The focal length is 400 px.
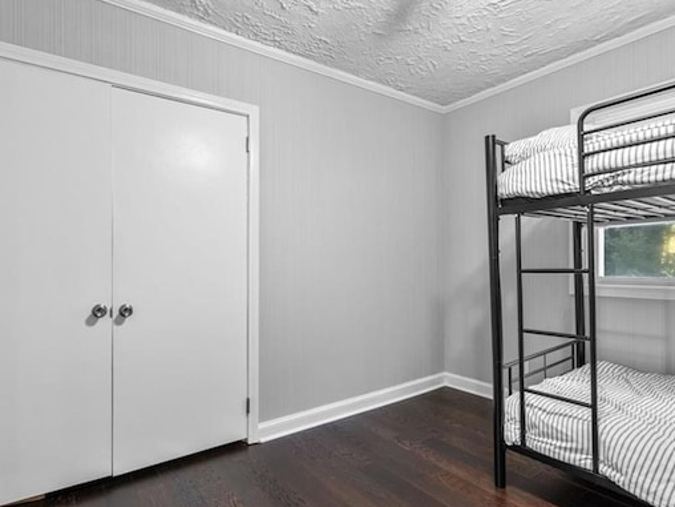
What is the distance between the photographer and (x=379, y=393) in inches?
122

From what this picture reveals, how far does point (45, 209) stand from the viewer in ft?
5.91

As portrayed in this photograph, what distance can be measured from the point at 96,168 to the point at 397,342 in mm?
2429

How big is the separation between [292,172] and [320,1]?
97cm

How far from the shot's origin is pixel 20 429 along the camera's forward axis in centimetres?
173

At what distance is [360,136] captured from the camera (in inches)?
121

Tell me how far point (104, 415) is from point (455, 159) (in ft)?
10.4

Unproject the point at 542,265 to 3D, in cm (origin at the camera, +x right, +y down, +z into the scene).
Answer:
(145, 9, 295)

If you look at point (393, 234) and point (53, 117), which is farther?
point (393, 234)

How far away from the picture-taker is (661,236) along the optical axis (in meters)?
2.59

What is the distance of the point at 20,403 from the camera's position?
1.73 metres

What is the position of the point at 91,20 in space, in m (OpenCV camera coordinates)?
(-1.22, -1.15, 1.95)

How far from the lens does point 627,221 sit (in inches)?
101

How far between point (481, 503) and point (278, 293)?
5.10 feet

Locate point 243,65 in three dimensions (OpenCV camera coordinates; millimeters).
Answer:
(-580, -1148, 2470)

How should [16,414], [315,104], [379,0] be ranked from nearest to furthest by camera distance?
[16,414] → [379,0] → [315,104]

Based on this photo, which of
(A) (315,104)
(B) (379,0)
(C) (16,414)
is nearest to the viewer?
(C) (16,414)

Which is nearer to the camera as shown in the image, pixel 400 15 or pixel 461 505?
pixel 461 505

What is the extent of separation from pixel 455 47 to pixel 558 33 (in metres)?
0.59

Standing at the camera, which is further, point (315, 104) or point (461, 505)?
point (315, 104)

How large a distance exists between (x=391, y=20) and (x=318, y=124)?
782 mm

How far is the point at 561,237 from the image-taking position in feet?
9.31

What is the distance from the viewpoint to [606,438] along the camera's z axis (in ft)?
5.44
